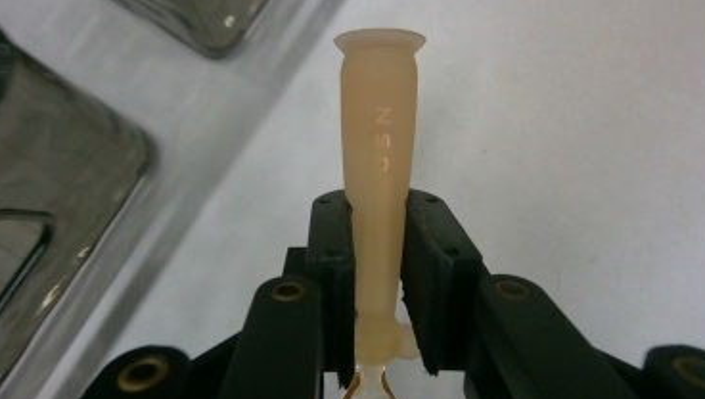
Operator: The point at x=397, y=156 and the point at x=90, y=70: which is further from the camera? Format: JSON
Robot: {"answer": "point at x=90, y=70"}
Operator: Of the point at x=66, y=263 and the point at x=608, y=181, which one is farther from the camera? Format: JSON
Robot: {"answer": "point at x=608, y=181"}
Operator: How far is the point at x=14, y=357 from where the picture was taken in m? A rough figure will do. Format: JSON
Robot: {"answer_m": 0.13}
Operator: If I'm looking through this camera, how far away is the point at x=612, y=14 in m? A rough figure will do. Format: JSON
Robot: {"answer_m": 0.16}
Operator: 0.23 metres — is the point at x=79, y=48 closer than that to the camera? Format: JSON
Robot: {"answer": true}
